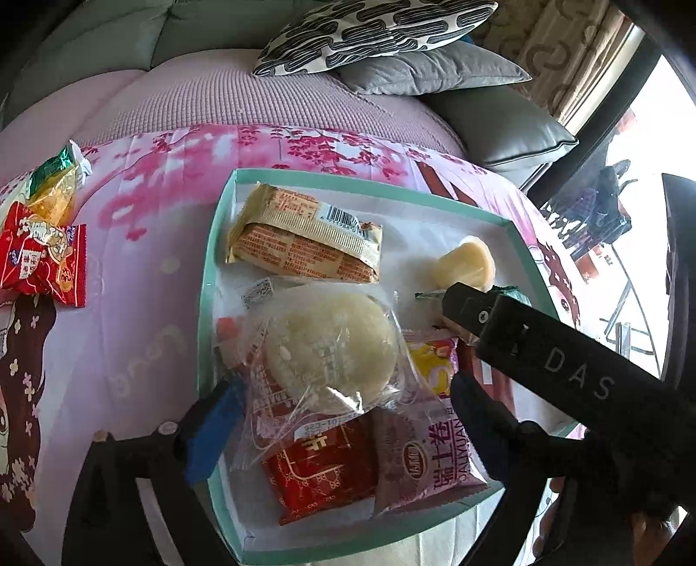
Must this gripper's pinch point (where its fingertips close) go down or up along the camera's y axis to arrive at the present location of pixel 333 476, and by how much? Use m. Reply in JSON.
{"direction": "down", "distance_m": 0.051}

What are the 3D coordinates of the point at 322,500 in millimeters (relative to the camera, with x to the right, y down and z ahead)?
(-11, 96, 101)

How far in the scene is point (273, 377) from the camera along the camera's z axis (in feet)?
0.32

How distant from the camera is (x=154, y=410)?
0.11 metres

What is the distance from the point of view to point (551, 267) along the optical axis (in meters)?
0.30

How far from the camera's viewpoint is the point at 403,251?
21.0 cm

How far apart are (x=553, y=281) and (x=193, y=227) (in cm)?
41.1

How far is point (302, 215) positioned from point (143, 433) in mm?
152

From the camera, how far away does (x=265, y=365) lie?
0.326ft

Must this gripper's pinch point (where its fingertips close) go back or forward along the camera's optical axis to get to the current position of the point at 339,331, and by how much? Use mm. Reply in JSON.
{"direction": "back", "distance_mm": 29}

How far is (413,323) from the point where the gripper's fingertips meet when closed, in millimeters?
70

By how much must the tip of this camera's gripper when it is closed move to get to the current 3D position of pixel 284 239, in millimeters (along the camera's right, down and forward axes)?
(-34, -68, 13)

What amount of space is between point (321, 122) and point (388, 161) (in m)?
0.11

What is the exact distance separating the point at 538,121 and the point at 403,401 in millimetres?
615

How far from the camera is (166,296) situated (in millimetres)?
136

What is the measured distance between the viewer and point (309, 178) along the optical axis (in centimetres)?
18.4

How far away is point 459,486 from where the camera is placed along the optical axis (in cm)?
10.4

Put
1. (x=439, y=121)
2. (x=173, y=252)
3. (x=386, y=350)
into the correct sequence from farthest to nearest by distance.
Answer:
(x=439, y=121), (x=173, y=252), (x=386, y=350)

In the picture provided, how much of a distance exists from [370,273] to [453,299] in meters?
0.05

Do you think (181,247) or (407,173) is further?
(407,173)

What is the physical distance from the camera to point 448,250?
0.756 feet

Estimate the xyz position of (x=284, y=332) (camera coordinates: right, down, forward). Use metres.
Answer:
(-0.024, 0.013, 0.100)

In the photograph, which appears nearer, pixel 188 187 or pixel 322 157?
pixel 188 187

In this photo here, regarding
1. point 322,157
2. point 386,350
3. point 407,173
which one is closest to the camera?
point 386,350

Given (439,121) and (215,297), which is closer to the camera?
(215,297)

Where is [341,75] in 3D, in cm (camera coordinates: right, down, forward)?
(-0.9, -39.5, 34.9)

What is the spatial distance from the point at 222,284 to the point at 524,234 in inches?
14.88
